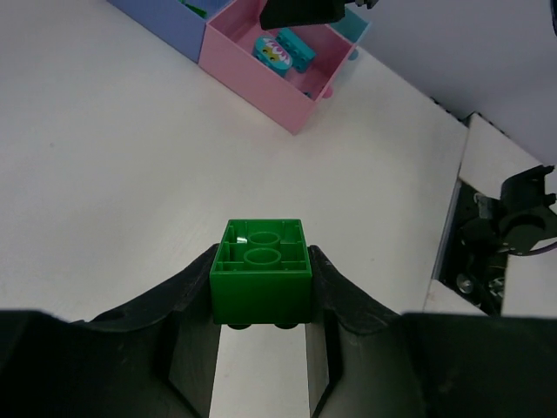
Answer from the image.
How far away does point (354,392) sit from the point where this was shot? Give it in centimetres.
6.2 cm.
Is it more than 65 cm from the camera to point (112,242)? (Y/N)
N.
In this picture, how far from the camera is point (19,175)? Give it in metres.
0.335 m.
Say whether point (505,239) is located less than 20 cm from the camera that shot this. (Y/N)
N.
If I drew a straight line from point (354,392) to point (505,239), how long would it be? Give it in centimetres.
47.4 cm.
